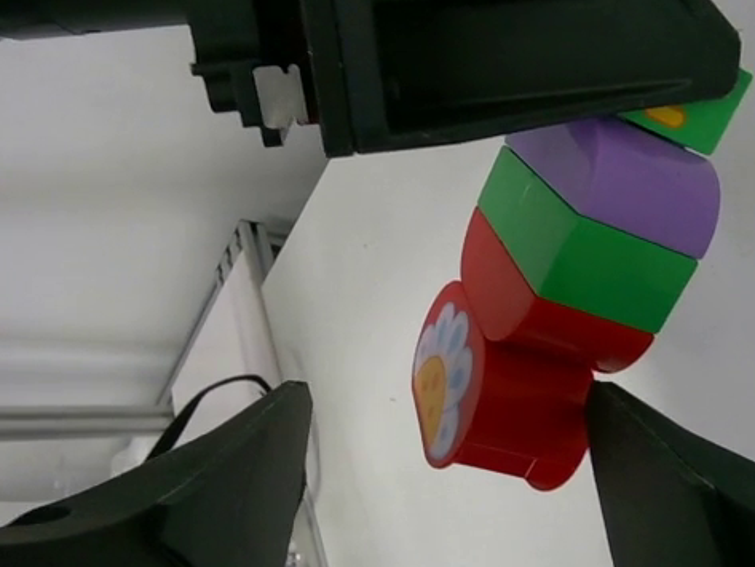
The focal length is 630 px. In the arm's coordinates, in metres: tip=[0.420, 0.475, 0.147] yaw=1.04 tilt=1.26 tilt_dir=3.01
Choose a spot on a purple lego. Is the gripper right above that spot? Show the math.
Purple lego: pixel (629, 181)
Spot straight below the gripper: (464, 393)
Offset right in the image ≈ 0.048 m
Offset up in the image ≈ 0.040 m
Image right, in the arm's axes = (cos(yaw), sin(yaw)) = (cos(1.04), sin(1.04)) = (0.506, 0.862)
Image up, in the arm's axes = (-sin(yaw), cos(yaw)) = (-0.862, 0.506)
Move = offset right × image right + offset up × image up = 0.048 × (0.506, 0.862) + 0.040 × (-0.862, 0.506) = (-0.010, 0.062) m
New position = tip + move = (0.420, 0.475) + (-0.010, 0.062) = (0.410, 0.537) m
Length of the move = √((-0.010)² + 0.062²) = 0.063 m
Lined up (within 0.02 m)? 0.063 ≥ 0.02, so no
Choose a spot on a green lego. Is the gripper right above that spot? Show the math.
Green lego: pixel (580, 262)
Spot straight below the gripper: (464, 393)
Offset right in the image ≈ 0.035 m
Offset up in the image ≈ 0.025 m
Image right, in the arm's axes = (cos(yaw), sin(yaw)) = (cos(1.04), sin(1.04)) = (0.506, 0.862)
Image up, in the arm's axes = (-sin(yaw), cos(yaw)) = (-0.862, 0.506)
Move = offset right × image right + offset up × image up = 0.035 × (0.506, 0.862) + 0.025 × (-0.862, 0.506) = (-0.004, 0.043) m
New position = tip + move = (0.420, 0.475) + (-0.004, 0.043) = (0.416, 0.518) m
Length of the move = √((-0.004)² + 0.043²) = 0.043 m
Lined up (within 0.02 m)? 0.043 ≥ 0.02, so no
